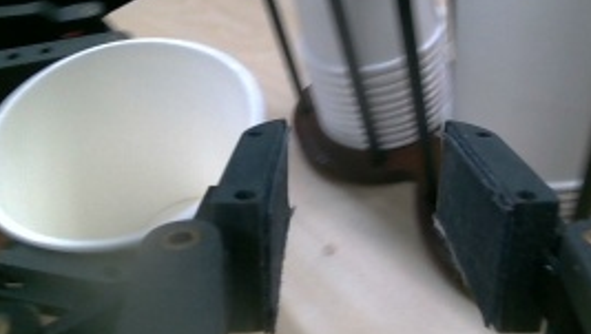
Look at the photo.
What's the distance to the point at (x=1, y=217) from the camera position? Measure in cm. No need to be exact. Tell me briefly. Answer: Depth: 12 cm.
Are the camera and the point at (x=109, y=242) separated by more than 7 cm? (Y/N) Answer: Y
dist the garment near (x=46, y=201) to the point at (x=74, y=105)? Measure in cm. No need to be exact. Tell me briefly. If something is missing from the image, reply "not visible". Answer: not visible
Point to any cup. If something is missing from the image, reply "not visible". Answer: (x=109, y=153)
